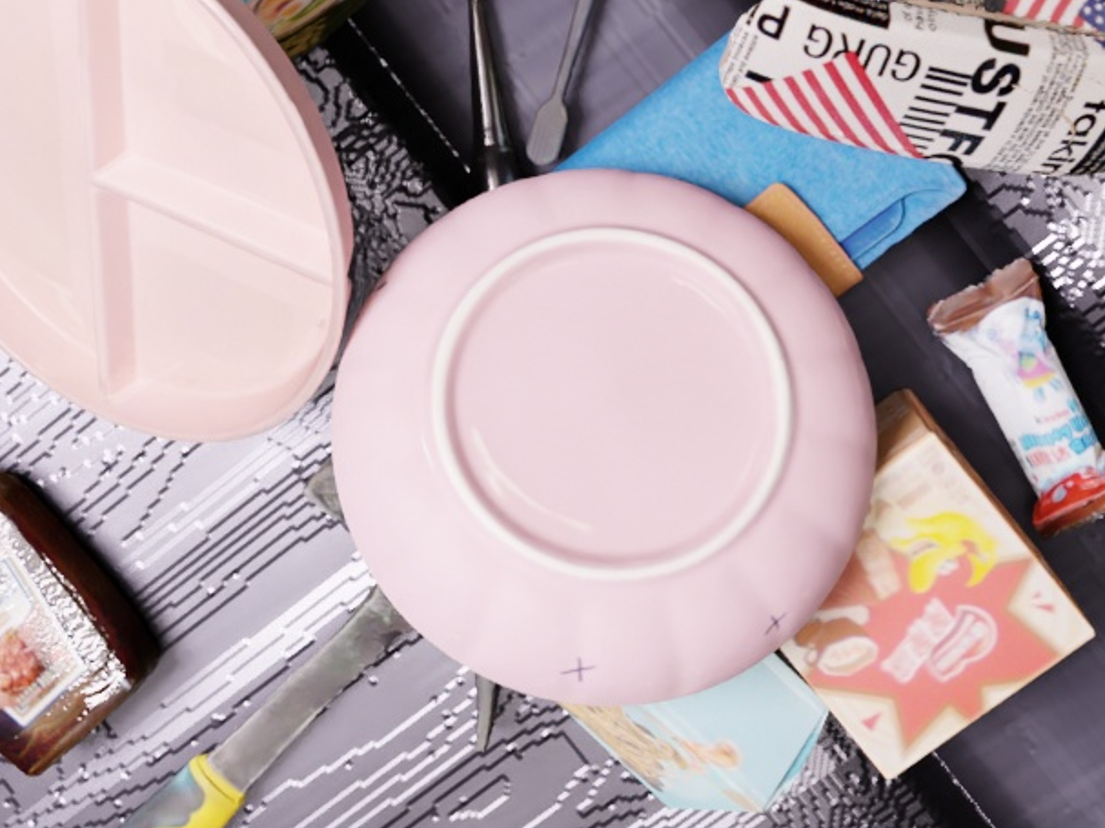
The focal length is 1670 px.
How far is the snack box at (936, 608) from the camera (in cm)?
62.6
